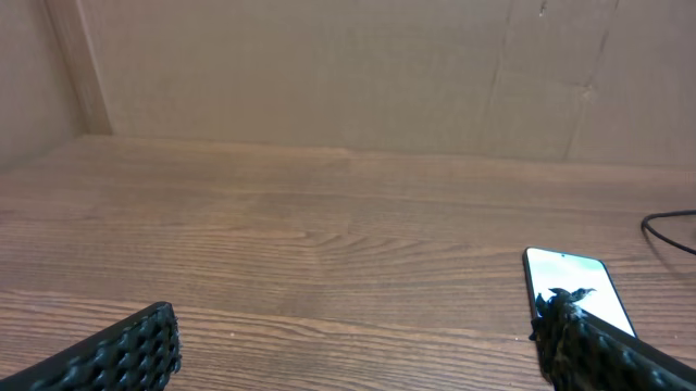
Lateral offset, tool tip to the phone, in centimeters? right 20.7 cm
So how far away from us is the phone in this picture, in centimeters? 34.8 cm
